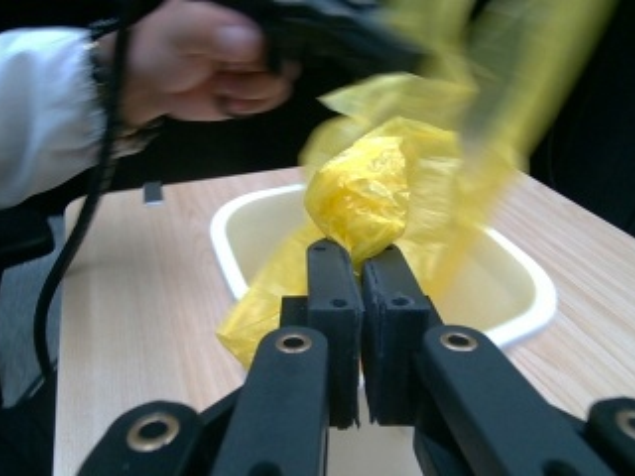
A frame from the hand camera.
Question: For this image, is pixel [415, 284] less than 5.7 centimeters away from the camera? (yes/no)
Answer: No.

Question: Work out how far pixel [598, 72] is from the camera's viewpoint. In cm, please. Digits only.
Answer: 135.0

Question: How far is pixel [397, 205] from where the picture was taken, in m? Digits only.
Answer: 0.104

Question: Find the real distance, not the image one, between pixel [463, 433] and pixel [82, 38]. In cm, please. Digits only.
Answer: 31.7

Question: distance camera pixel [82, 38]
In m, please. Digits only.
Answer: 0.275

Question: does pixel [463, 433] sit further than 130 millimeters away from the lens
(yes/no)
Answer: No.

